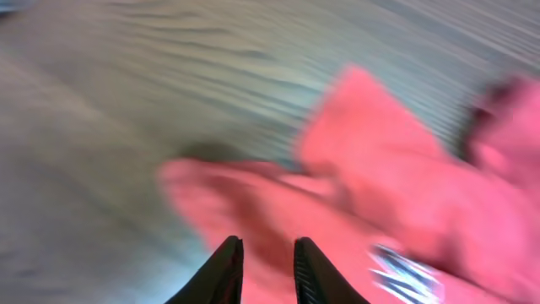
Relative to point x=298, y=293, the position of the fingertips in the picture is higher.
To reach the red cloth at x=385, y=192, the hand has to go right.
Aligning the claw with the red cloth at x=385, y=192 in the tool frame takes 98 mm to the right and 56 mm down.
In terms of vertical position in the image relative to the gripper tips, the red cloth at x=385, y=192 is further up.
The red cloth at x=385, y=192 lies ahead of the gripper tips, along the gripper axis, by 122 mm.
